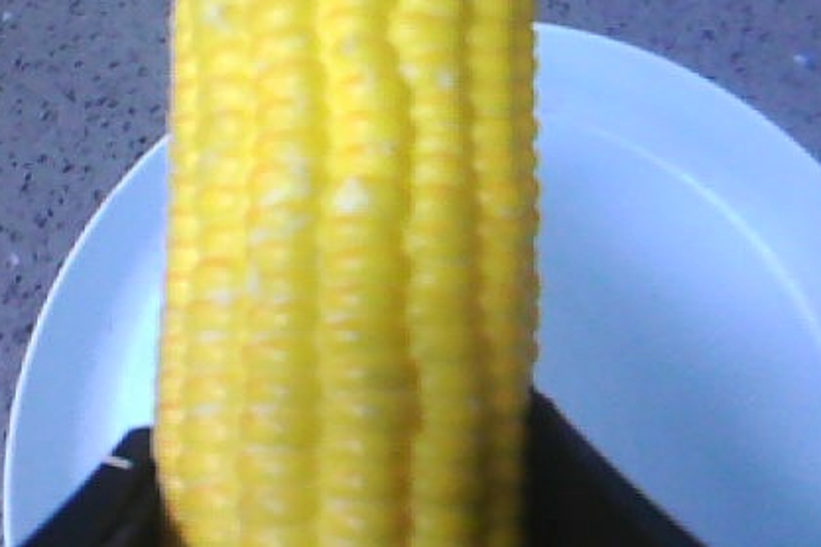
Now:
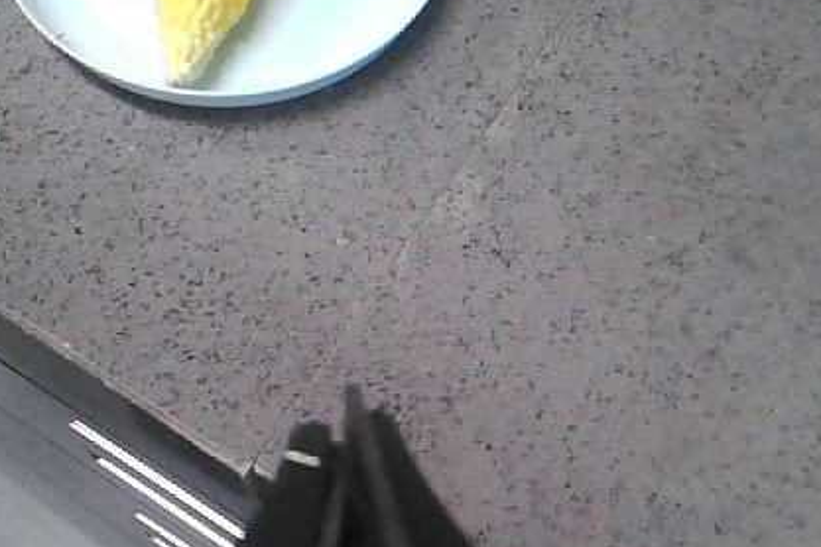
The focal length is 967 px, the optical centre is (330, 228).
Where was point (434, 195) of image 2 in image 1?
out of view
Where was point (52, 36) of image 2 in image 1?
out of view
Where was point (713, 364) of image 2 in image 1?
out of view
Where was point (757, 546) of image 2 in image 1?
out of view
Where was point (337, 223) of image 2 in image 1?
out of view
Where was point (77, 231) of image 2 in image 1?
out of view
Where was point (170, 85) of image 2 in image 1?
out of view
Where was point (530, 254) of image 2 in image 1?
out of view
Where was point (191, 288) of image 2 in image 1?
out of view
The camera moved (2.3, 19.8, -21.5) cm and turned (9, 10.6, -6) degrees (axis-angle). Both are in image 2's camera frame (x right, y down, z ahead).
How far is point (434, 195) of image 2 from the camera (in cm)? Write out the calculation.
Same point in image 1: out of view, so can't triangulate
Estimated depth ≈ 35.9 cm
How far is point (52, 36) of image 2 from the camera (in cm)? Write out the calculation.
Same point in image 1: out of view, so can't triangulate
Estimated depth ≈ 36.9 cm
